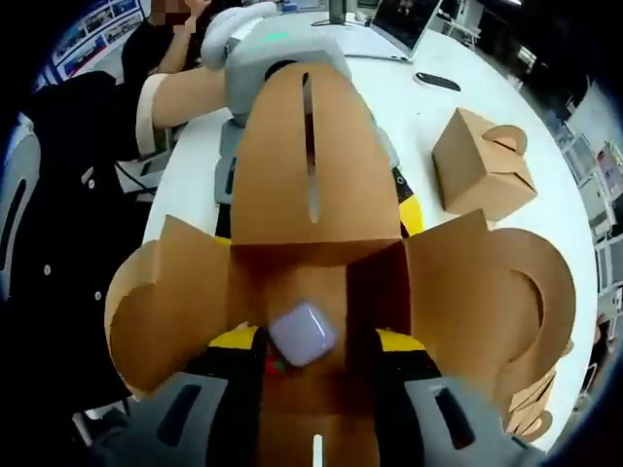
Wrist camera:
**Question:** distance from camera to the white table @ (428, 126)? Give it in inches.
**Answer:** 9.7in

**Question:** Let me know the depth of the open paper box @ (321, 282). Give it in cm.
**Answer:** 17.7cm

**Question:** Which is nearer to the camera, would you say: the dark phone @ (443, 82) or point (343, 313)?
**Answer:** point (343, 313)

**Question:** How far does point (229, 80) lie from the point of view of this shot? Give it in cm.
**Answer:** 8.2cm

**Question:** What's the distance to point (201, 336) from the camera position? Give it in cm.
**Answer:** 7.6cm

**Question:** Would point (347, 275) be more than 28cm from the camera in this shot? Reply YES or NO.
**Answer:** NO

